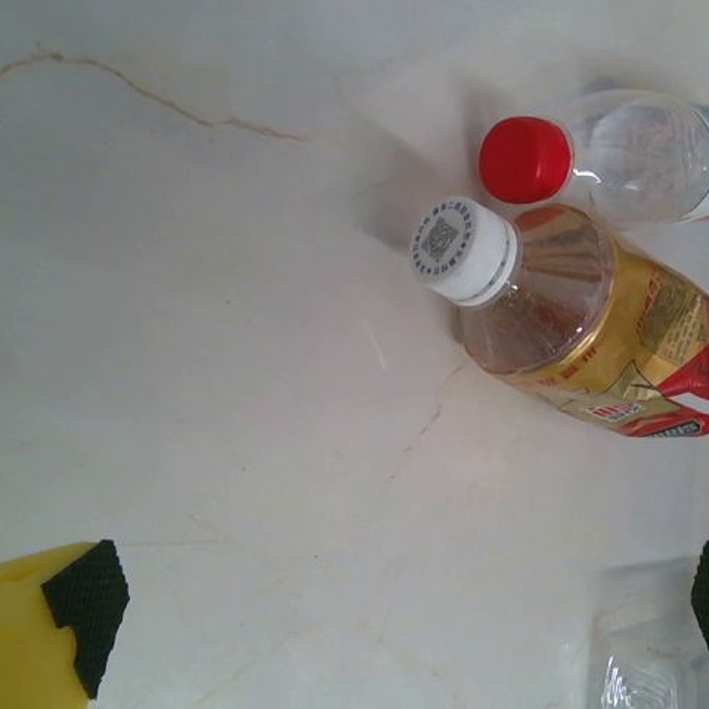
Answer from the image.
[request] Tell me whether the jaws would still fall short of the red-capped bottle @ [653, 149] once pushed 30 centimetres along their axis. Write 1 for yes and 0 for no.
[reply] 0
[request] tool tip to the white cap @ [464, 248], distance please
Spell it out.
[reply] Ten centimetres
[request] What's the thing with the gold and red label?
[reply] It's a plastic drink bottle.
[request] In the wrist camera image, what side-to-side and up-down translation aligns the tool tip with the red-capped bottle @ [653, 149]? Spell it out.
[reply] Ten centimetres to the right, then five centimetres up
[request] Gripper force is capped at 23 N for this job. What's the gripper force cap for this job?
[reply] The gripper force cap is 23 N.
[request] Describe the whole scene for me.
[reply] A wrist camera looks at a pale surface with thin brownish veins or cracks. On the right, a clear bottle and a bottle with a printed wrap lie close together, with a clear plastic item below them. A yellow gripper finger with a dark textured pad shows at the lower left, and a bit of another dark pad shows at the right edge.
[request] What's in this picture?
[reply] Two capped plastic bottles lie on a pale, veined surface, with gripper fingers at the edges and a clear plastic item in the lower right corner.
